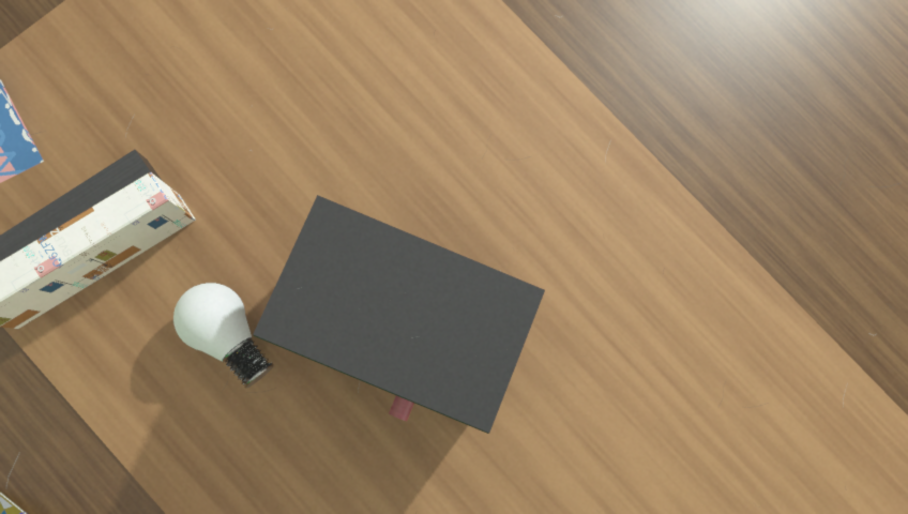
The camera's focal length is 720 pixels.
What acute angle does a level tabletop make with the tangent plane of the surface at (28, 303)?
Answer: 90 degrees
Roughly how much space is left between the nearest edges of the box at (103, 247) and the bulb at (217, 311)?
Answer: 32 millimeters
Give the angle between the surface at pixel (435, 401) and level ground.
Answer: 0 degrees
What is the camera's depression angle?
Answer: 80 degrees
